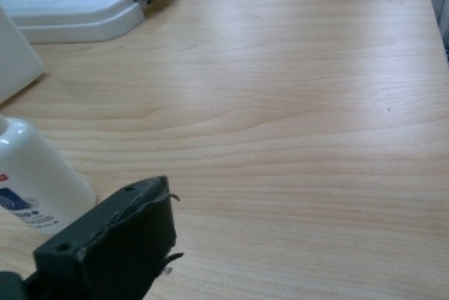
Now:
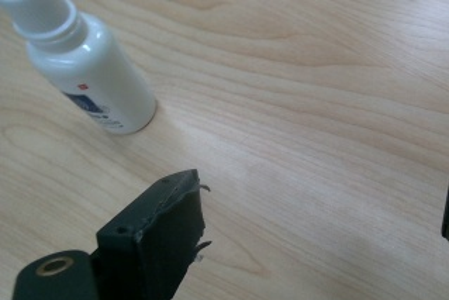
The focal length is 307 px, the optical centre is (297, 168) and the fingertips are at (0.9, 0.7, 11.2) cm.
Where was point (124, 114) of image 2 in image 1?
[57, 207]
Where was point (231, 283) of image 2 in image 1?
out of view
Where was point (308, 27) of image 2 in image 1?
[236, 104]
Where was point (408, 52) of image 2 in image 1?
[328, 96]
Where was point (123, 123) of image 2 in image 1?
[57, 217]
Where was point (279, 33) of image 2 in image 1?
[211, 114]
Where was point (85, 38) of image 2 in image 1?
[3, 133]
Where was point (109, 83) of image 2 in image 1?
[33, 173]
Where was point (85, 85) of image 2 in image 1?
[4, 175]
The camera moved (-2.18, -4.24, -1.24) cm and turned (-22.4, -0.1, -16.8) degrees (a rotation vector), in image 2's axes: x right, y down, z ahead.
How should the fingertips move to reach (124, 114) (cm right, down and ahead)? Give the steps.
Match in image 1: (57, 207)
Lens distortion: small
Corrected for the turn = (57, 207) rotated by (22.4, 0.1, 16.8) degrees = (57, 8)
Disparity in y = 8 − 114 = -106 px
Pixels from centre = 8 − 168 = -160 px
Depth = (focal length × move down − pixels from centre × move ahead) ÷ disparity = (307 × (-4.24) − (-160) × (-1.24)) ÷ (-106) = (-1301.68 − 198.4) ÷ (-106) = -1500.08 ÷ (-106) = 14.2 cm
Right of the camera = (x − centre x) × depth ÷ focal length = (124 − 297) × 14.2 ÷ 307 = -8.0 cm
Down from the camera = (y − centre y) × depth ÷ focal length = (114 − 168) × 14.2 ÷ 307 = -2.5 cm
Offset = (right, down, depth) − fingertips = (-8.0, -2.5, 14.2) − (0.9, 0.7, 11.2) = (-8.9, -3.2, 3.0) cm
Is that point where the fingertips would close? no
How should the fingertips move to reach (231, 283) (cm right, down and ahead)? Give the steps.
Match in image 1: out of view, so can't triangulate
Depth ≈ 13.3 cm
Right of the camera = (x − centre x) × depth ÷ focal length = (231 − 297) × 13.3 ÷ 307 = -2.9 cm
Down from the camera = (y − centre y) × depth ÷ focal length = (283 − 168) × 13.3 ÷ 307 = 5.0 cm
Offset = (right, down, depth) − fingertips = (-2.9, 5.0, 13.3) − (0.9, 0.7, 11.2) = (-3.8, 4.3, 2.1) cm
Is that point where the fingertips would close? no
